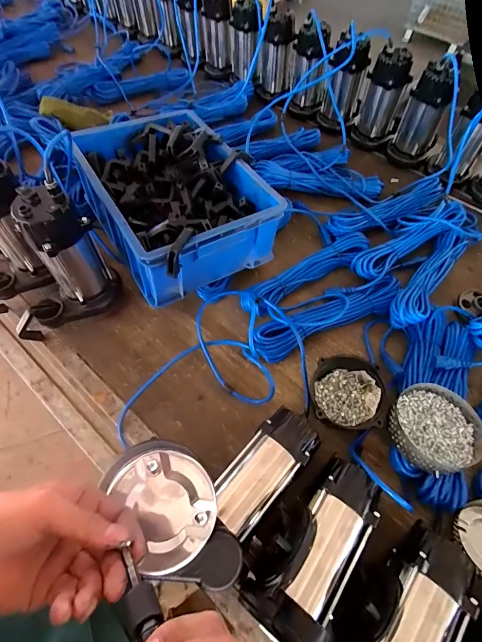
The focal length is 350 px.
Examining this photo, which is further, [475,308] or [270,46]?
[270,46]

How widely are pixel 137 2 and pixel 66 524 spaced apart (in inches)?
71.51

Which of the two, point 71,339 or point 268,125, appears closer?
point 71,339

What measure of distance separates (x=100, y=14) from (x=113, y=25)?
0.065 metres

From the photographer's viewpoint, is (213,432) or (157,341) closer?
(213,432)

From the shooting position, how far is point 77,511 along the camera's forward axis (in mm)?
243

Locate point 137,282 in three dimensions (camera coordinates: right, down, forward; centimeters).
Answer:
(-22.1, -8.1, 73.8)

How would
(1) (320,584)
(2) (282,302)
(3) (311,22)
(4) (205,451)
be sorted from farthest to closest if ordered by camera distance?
(3) (311,22)
(2) (282,302)
(4) (205,451)
(1) (320,584)

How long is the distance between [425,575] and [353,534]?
9.6 centimetres

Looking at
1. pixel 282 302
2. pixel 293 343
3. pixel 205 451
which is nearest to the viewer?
pixel 205 451

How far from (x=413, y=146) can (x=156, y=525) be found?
3.717ft

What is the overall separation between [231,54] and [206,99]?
276mm

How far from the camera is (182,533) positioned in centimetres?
32.1

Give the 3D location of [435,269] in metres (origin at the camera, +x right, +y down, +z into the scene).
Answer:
(0.432, -0.115, 0.771)

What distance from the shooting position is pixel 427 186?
2.994ft

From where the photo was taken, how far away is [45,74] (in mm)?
1337

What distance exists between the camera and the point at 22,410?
150.0 cm

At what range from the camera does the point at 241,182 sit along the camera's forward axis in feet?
2.439

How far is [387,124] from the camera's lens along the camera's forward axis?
1043 millimetres

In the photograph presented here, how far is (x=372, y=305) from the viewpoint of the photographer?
74.0 centimetres

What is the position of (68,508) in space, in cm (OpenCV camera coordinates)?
(-11.9, 13.1, 24.0)

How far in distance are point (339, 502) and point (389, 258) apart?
1.728 ft

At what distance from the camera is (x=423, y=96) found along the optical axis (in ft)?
2.970
